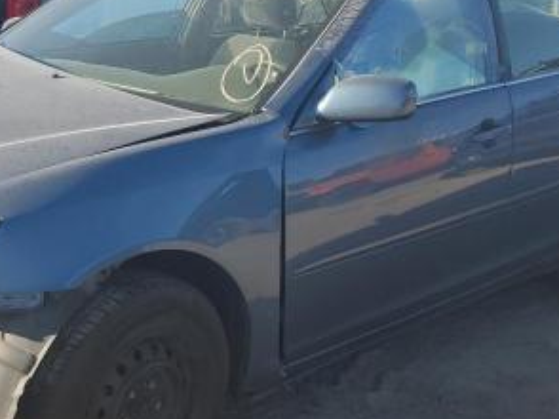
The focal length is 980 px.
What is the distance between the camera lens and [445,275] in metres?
3.88

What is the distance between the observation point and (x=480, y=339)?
4.50 m

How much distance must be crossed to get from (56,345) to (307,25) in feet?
4.94

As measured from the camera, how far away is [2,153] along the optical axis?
2.66 m

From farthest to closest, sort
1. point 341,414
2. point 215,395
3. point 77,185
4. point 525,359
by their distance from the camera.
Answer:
1. point 525,359
2. point 341,414
3. point 215,395
4. point 77,185

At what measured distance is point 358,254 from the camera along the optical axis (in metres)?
3.39

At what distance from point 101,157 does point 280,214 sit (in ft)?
2.09

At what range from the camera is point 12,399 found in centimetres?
246

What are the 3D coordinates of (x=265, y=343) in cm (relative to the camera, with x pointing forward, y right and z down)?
(316, -5, 43)

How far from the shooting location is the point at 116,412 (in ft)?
9.12

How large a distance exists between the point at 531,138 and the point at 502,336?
97cm

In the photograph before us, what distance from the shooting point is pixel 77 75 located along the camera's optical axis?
3.50 m

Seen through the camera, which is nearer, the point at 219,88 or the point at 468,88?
the point at 219,88

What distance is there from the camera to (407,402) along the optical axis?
3837mm

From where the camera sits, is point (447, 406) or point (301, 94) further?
point (447, 406)

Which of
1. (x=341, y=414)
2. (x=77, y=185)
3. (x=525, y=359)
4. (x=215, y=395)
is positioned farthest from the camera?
(x=525, y=359)

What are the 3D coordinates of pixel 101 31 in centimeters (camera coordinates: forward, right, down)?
(386, -71, -71)

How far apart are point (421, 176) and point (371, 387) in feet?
2.94

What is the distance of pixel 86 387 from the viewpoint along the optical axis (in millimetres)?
2617

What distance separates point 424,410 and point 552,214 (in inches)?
45.0

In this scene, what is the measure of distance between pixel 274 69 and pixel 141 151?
724 millimetres

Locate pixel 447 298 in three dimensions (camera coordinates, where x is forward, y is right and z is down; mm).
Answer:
(3940, 649, 344)

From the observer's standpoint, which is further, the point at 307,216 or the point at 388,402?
the point at 388,402
